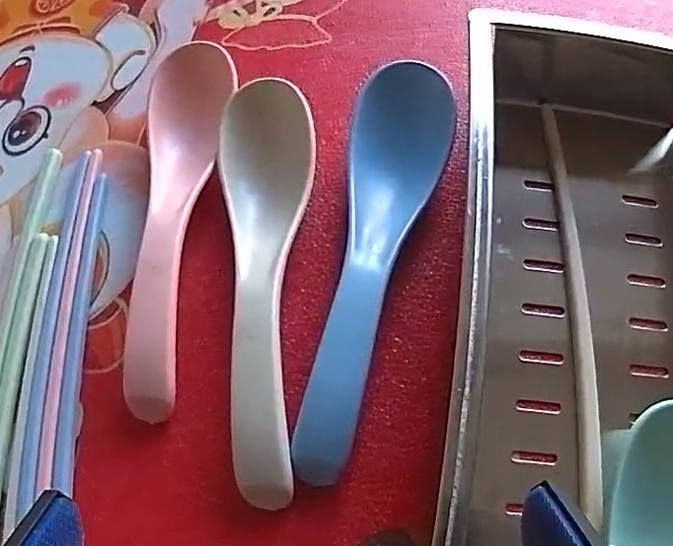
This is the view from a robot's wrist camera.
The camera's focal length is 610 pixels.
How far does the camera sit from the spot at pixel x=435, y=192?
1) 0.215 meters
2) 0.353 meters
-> 1) 0.215 meters
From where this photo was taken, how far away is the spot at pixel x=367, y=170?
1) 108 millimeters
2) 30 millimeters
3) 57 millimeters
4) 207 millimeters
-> 4) 207 millimeters
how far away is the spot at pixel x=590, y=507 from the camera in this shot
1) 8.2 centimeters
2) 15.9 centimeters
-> 2) 15.9 centimeters
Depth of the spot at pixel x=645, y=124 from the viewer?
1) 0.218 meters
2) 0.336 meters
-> 1) 0.218 meters
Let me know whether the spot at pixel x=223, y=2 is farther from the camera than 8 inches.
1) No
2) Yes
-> 2) Yes
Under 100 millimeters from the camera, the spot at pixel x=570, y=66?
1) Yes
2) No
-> 2) No
